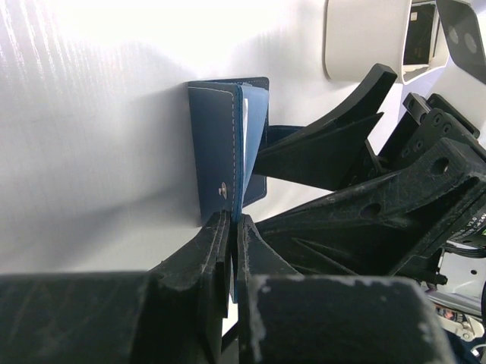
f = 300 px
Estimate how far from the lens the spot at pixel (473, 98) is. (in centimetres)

15.9

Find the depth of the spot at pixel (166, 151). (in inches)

7.2

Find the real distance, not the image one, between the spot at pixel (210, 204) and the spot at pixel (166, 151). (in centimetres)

4.6

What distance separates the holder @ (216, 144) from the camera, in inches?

6.8

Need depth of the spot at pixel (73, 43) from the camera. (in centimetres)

13.0

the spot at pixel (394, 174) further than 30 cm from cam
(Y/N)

N

